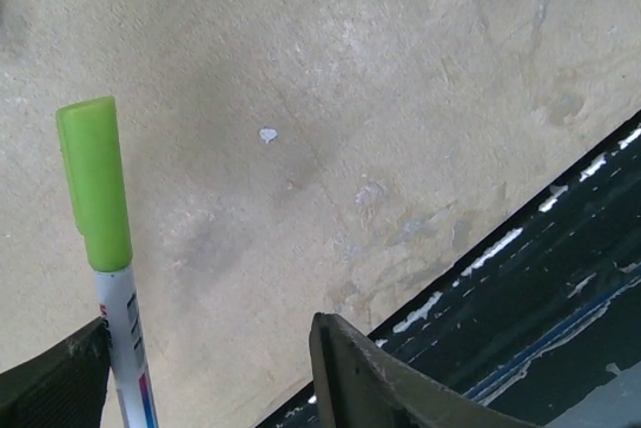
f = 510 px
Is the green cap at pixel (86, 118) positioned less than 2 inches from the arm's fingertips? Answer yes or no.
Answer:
no
